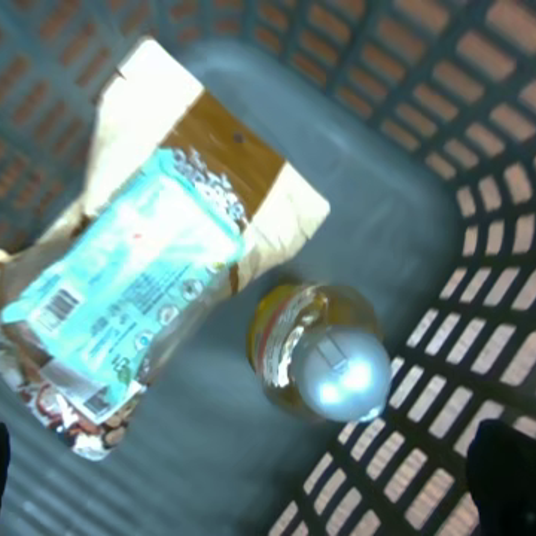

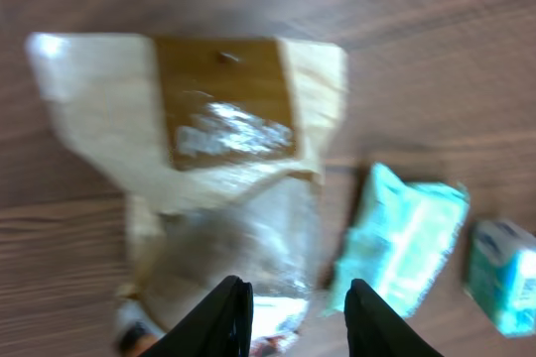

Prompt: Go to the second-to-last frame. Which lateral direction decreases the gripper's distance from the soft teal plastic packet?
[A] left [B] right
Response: [A] left

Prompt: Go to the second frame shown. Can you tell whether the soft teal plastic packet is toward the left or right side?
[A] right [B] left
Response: [A] right

